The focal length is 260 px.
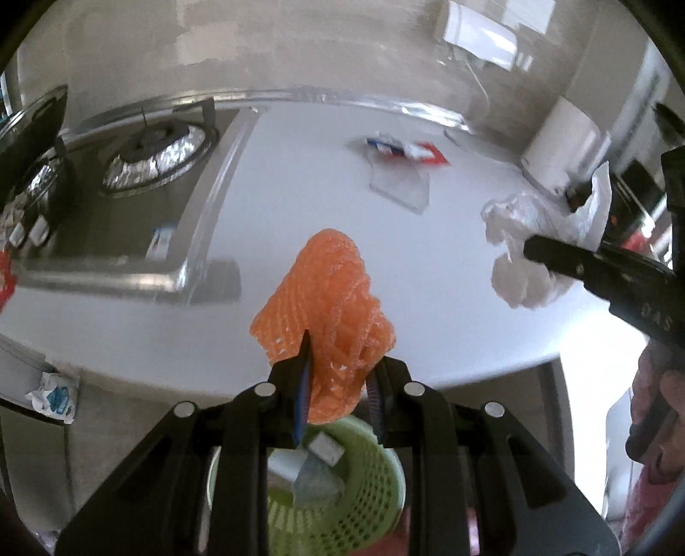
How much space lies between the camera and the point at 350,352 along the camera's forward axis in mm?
85

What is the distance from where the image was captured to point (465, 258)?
29.9cm

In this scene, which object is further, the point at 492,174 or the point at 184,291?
the point at 492,174

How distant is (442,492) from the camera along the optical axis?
0.04 metres

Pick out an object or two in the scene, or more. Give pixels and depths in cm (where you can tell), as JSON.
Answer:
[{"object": "paper roll", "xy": [556, 145]}, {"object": "green slatted waste basket", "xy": [377, 475]}, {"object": "white counter", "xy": [299, 180], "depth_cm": 32.8}, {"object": "pink sleeve", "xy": [649, 500]}, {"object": "orange foam net", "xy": [325, 308]}, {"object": "gas stove", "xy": [145, 158], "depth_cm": 27.3}]

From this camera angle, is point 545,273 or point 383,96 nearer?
point 545,273

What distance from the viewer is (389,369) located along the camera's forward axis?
0.09 meters

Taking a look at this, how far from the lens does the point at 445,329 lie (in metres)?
0.24

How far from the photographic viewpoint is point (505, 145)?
591 mm

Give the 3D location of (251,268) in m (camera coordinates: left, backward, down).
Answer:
(0.084, -0.245, -0.010)

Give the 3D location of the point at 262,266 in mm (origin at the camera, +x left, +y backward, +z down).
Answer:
(74, -248, -12)

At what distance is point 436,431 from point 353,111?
595 mm

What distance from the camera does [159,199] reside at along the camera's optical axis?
0.27 metres

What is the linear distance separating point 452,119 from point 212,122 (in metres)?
0.56

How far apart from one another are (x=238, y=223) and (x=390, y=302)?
0.598ft

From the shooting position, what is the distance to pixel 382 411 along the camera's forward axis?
71 mm

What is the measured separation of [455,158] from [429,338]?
1.298ft

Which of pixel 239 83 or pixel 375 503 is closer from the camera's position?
pixel 375 503
